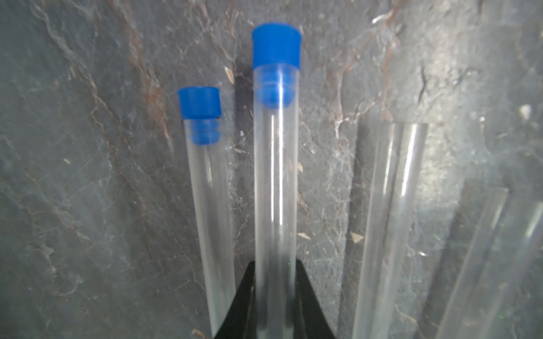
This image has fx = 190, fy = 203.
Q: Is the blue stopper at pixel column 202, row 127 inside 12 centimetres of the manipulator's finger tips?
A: yes
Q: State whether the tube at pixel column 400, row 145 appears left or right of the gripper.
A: right
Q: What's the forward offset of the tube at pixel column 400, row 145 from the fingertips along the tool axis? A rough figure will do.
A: 1 centimetre
